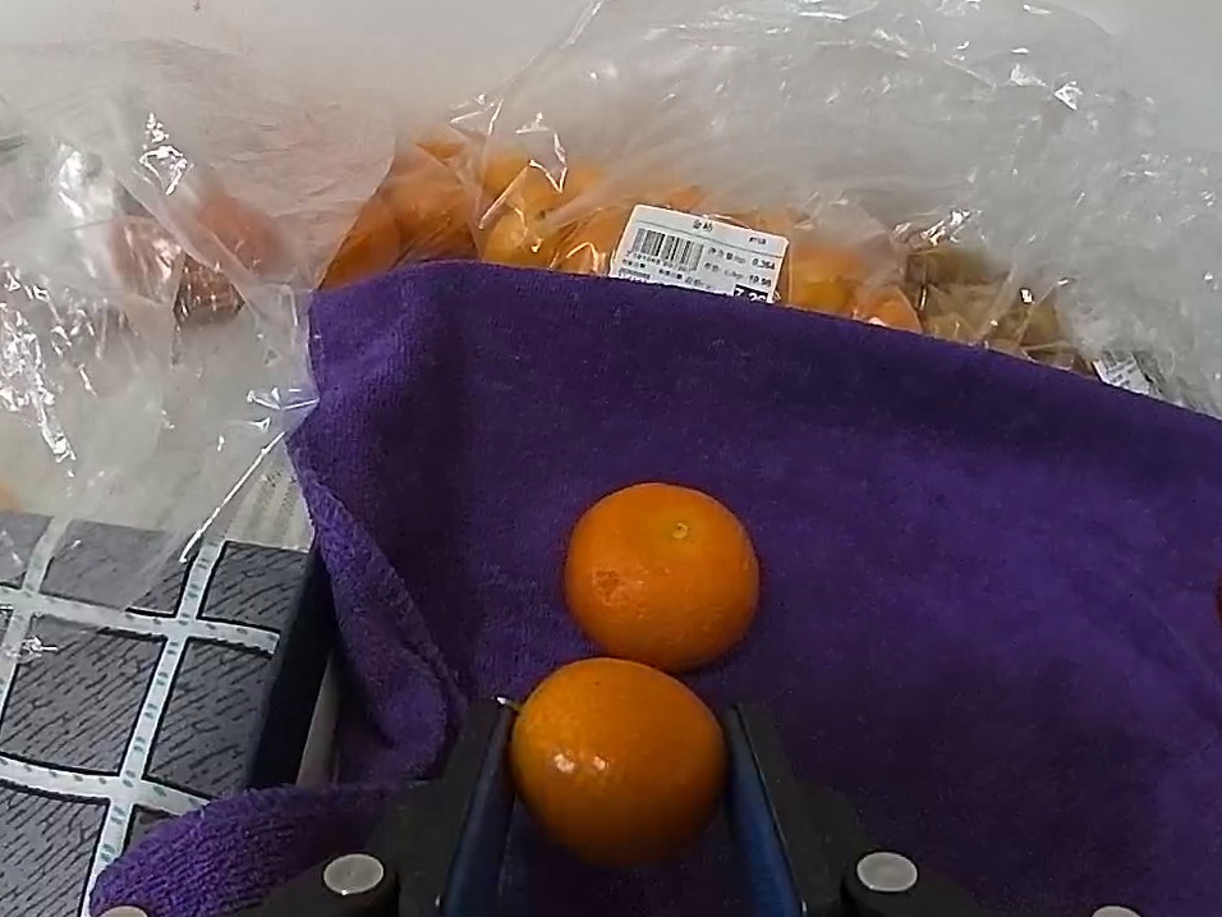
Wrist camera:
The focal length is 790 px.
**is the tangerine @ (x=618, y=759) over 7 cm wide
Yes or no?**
No.

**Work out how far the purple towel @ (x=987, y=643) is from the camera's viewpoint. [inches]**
It's about 7.1 in away.

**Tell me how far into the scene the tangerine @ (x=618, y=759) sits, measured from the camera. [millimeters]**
100 mm or so.

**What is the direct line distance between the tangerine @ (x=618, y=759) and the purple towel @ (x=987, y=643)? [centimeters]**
Roughly 12.3 cm in a straight line.

